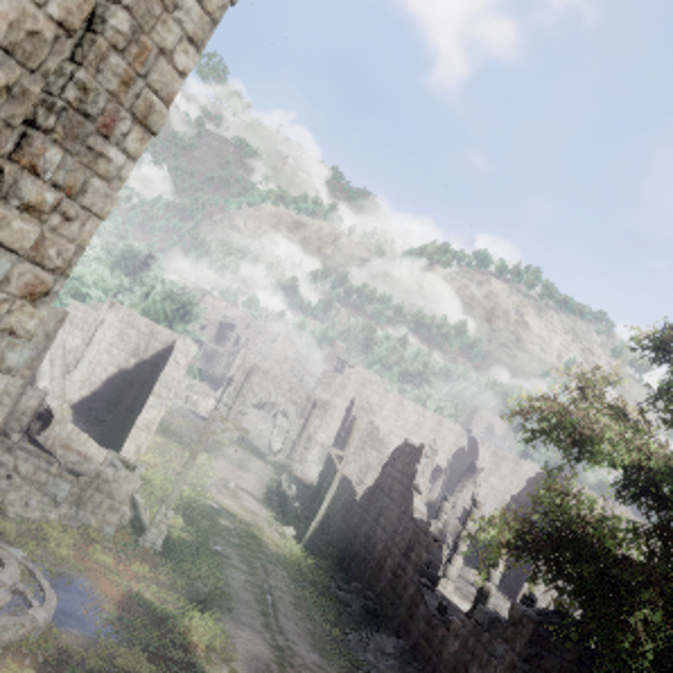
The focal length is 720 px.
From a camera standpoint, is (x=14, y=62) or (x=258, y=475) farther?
(x=258, y=475)

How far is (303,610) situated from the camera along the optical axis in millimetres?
27338

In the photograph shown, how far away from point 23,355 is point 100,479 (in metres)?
17.8

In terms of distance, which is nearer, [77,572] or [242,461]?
[77,572]

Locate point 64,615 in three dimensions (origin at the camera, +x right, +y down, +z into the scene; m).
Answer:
(-6.36, 6.22, 17.68)

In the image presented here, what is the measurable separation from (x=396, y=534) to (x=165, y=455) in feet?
43.6

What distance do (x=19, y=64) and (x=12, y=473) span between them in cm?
2013

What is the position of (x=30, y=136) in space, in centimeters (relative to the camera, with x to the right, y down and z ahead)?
(-261, -169, 572)

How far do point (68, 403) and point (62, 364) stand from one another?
3713mm

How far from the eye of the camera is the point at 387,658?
2635cm

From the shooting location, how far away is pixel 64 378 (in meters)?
37.8

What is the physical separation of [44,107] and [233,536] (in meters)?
27.7

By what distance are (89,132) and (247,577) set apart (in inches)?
926

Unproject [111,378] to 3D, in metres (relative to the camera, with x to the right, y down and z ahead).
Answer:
(-13.21, 2.19, 42.22)

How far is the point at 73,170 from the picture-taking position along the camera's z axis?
20.4ft

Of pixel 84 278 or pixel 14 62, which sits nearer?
pixel 14 62

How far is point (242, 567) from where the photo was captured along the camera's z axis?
28133 mm

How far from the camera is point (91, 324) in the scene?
137 feet

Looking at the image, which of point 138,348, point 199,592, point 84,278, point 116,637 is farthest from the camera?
point 84,278

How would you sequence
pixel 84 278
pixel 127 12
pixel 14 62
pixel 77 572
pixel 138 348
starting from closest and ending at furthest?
1. pixel 14 62
2. pixel 127 12
3. pixel 77 572
4. pixel 138 348
5. pixel 84 278

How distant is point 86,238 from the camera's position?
681cm

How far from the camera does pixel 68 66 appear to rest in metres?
5.78

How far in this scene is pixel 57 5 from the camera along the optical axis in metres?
5.52
